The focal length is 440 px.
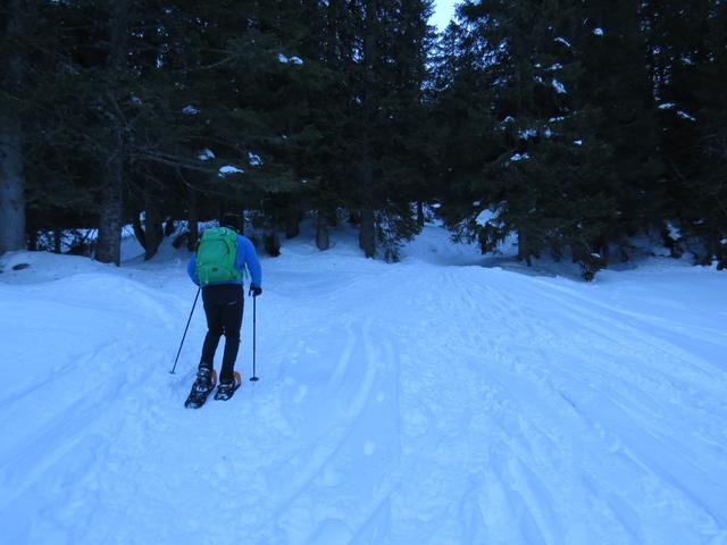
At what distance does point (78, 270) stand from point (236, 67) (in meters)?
7.05

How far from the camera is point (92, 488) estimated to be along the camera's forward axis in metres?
2.94

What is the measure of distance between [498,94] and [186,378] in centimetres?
1820

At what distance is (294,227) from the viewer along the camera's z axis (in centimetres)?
2402

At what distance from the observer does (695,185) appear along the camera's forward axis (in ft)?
61.3

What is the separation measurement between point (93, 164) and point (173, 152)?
2.53m

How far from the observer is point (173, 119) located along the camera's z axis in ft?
36.7

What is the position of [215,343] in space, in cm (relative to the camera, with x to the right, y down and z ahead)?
(-157, 75, 469)

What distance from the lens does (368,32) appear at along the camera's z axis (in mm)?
20562

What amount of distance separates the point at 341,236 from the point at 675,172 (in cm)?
1677

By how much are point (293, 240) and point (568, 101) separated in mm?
14526

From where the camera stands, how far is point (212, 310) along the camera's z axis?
466 centimetres

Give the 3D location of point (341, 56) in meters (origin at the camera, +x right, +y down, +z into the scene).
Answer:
(-1.05, -10.23, 20.95)

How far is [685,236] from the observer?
20.9 metres

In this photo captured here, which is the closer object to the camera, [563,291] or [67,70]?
[67,70]

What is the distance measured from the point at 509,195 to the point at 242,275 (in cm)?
1614

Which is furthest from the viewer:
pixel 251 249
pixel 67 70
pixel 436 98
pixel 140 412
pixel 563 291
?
pixel 436 98

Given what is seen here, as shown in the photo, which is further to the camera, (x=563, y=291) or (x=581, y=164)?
(x=581, y=164)

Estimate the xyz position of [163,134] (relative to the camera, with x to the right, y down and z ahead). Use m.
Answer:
(-4.99, -3.43, 11.03)

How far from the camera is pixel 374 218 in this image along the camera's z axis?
72.3 feet

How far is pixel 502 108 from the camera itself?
1984cm

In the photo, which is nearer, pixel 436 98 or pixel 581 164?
pixel 581 164

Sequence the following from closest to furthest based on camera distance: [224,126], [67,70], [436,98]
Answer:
[67,70] → [224,126] → [436,98]
